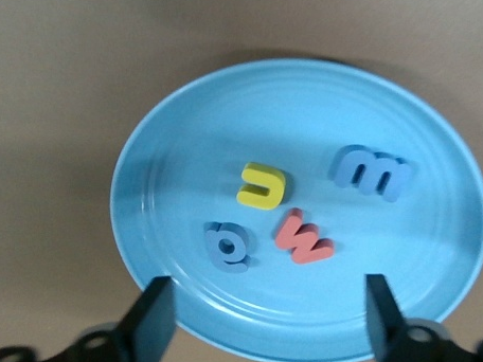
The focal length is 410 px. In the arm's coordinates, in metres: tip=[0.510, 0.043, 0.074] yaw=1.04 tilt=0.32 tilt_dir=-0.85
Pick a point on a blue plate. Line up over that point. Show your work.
Blue plate: pixel (284, 114)
Spot straight below the gripper: (289, 194)
Gap right in the picture ≈ -0.001 m
Gap up in the picture ≈ 0.048 m
Picture right, in the arm's axes = (cos(yaw), sin(yaw)) = (cos(1.04), sin(1.04)) = (0.506, 0.862)
Picture up, in the arm's axes = (-sin(yaw), cos(yaw)) = (-0.862, 0.506)
Move = gap right · picture right + gap up · picture up = -0.001 · (0.506, 0.862) + 0.048 · (-0.862, 0.506) = (-0.042, 0.023) m
Target = tip + move = (0.510, 0.043) + (-0.042, 0.023) = (0.468, 0.066) m
Length of the move = √((-0.042)² + 0.023²) = 0.048 m
Lined up to begin with (within 0.02 m)? 0.048 ≥ 0.02, so no
